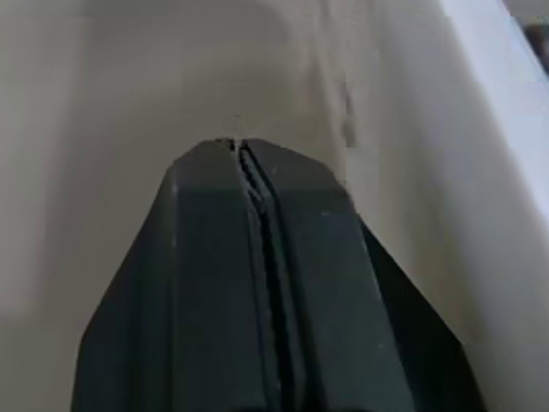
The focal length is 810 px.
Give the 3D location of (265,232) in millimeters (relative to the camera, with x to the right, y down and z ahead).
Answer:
(-1, 2, 72)

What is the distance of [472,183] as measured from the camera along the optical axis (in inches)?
3.12

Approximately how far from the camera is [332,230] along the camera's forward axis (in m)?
0.070

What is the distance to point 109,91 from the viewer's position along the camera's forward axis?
0.212 meters

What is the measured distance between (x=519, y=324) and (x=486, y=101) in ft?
0.066

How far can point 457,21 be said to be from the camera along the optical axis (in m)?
0.082

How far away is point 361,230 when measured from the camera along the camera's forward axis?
0.232 feet

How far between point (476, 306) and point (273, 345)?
24 mm

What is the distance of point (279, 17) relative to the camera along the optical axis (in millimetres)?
241

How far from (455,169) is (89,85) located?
0.491ft

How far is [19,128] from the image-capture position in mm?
199

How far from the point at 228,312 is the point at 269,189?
0.015m

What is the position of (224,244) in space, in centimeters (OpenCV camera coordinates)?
(-0.4, 0.3, 6.9)

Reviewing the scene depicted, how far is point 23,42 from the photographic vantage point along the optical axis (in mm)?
224

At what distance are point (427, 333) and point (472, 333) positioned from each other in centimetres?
1.3

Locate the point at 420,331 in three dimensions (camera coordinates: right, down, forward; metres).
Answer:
(0.012, 0.010, 0.069)

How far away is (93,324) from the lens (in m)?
0.066

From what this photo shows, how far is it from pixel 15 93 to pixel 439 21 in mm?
151
